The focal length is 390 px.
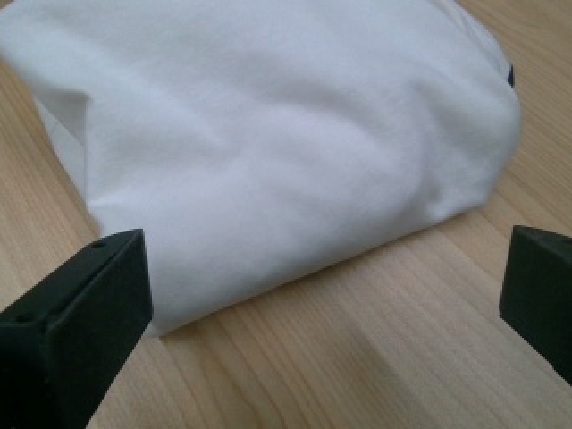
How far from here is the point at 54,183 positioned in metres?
0.150

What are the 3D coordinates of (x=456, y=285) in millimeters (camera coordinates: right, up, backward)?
(63, -26, -144)

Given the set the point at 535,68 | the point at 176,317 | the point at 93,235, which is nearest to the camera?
the point at 176,317

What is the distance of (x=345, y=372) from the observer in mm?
128

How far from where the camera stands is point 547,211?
160 mm

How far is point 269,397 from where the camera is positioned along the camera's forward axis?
0.123 metres

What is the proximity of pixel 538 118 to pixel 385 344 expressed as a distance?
0.442 ft

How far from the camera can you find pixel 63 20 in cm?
12.8

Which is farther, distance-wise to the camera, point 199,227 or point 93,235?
point 93,235

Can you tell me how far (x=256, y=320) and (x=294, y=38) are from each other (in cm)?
9.8

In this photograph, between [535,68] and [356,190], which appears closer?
[356,190]

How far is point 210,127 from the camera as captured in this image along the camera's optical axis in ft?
0.437

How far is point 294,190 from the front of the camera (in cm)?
12.5

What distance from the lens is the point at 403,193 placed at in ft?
0.425

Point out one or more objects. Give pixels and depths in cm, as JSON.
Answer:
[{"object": "cloth", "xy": [269, 134], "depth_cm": 13.2}]

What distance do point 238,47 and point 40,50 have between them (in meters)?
0.064

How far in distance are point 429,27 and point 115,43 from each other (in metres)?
0.113

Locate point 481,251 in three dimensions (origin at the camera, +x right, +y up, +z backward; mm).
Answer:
(76, -14, -150)
